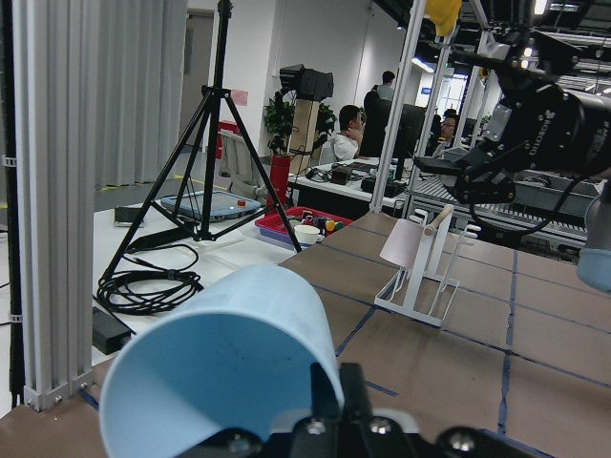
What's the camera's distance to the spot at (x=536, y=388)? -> 668 mm
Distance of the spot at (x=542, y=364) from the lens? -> 741 mm
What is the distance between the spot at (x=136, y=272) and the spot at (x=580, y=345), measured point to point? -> 897 mm
